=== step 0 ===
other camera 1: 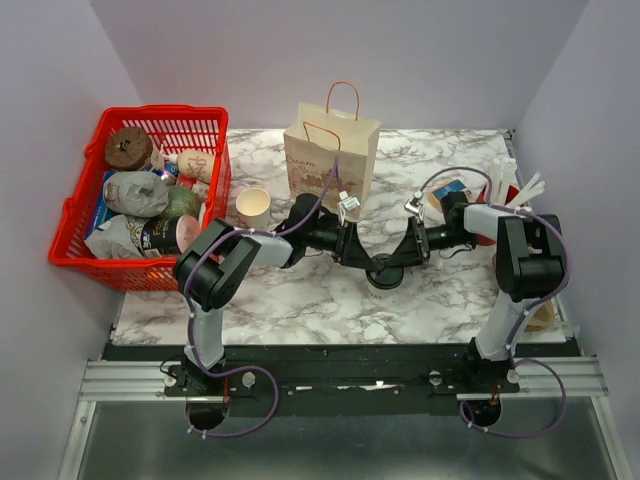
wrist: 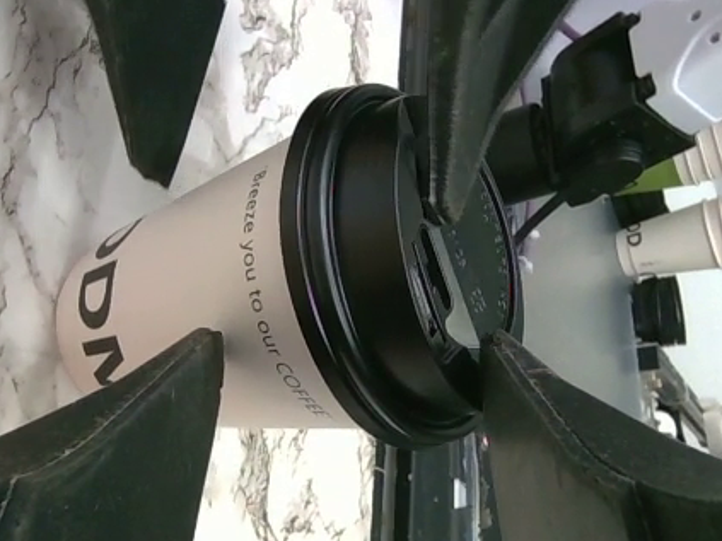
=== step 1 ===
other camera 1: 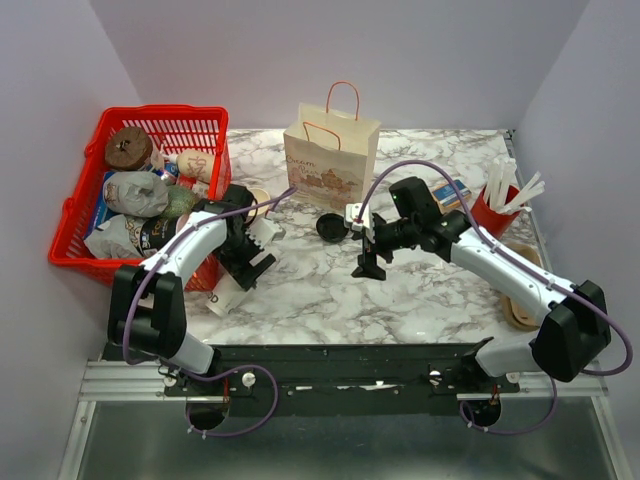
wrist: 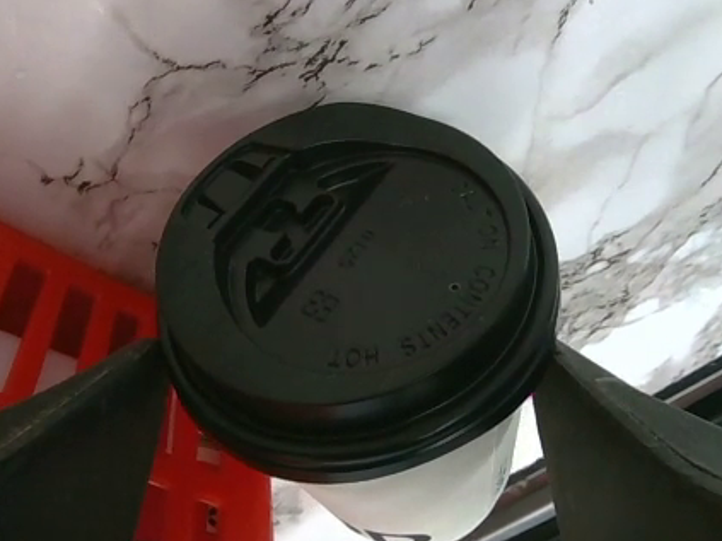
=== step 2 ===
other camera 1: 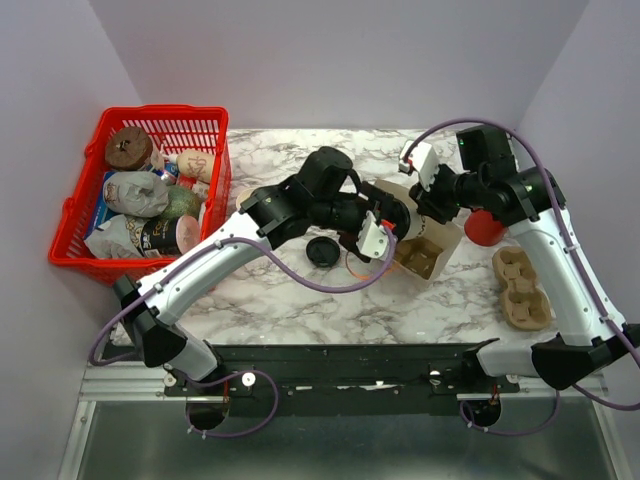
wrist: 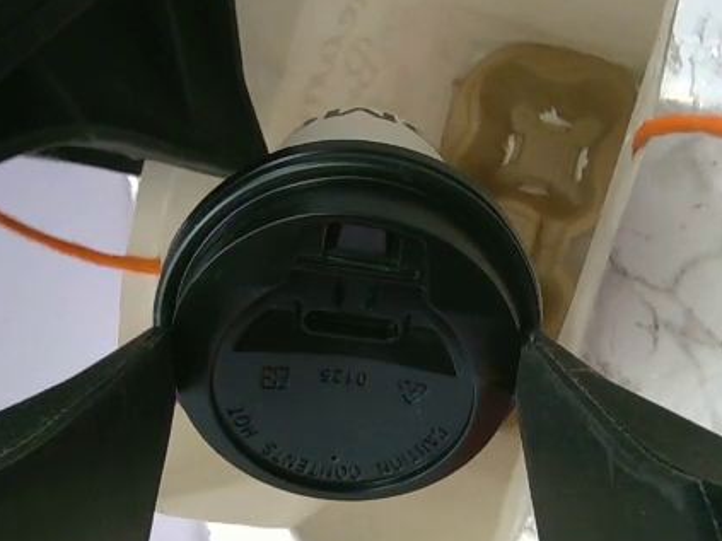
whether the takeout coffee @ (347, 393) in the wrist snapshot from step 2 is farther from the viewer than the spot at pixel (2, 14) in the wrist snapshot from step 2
yes

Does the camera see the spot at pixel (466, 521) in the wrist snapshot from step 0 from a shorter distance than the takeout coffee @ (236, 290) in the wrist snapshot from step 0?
no

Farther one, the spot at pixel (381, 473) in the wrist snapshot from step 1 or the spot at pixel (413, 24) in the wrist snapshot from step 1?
It would be the spot at pixel (413, 24) in the wrist snapshot from step 1.

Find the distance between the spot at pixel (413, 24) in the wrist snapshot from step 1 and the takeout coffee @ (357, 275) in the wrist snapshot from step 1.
roughly 67 mm

